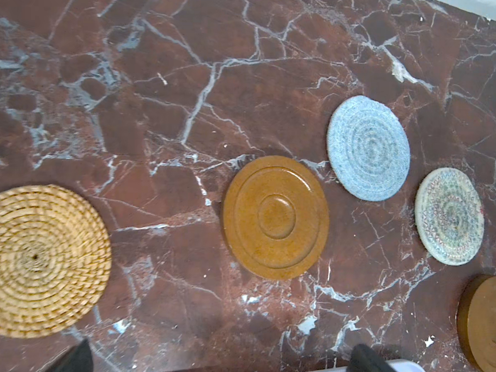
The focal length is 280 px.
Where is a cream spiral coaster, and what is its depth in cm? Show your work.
Location: (449, 217)
Edge pixels: (442, 168), (455, 265)
Apparent size = √((455 − 442)² + (265 − 168)²) = 98 px
True size ≈ 10.8 cm
Depth = focal length × true size ÷ apparent size = 280 × 10.8 ÷ 98 = 30.9 cm
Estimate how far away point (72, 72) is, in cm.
23.5
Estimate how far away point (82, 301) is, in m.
0.217
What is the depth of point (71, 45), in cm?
23.6
